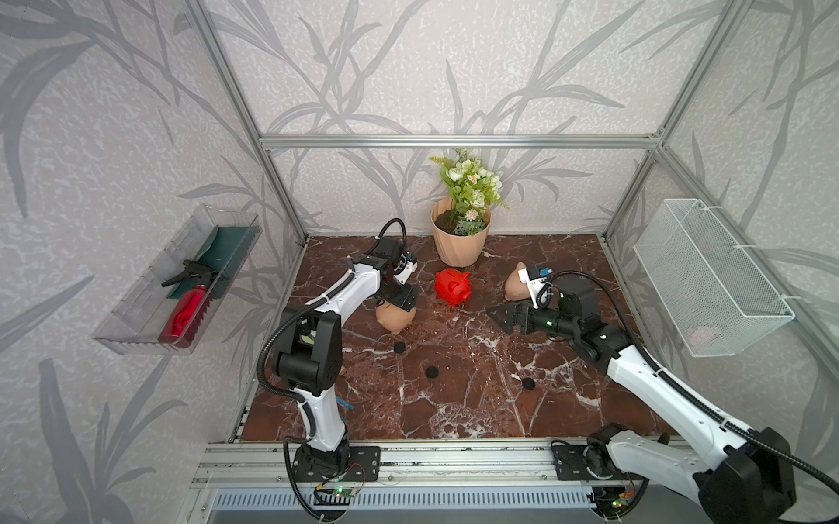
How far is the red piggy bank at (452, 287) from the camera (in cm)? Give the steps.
Physical size ≈ 11.1 cm
Edges: (434, 287), (471, 287)
Size in pixels = 471 - 434 = 37 px
Focal length ≈ 320 px
Distance = focal length · physical size / size in pixels = 320 · 11.1 / 37 = 96.0 cm
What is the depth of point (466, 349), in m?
0.940
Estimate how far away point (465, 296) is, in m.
0.985
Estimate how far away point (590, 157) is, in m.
1.035
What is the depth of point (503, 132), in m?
0.967
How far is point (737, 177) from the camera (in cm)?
74.1
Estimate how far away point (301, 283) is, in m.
1.109
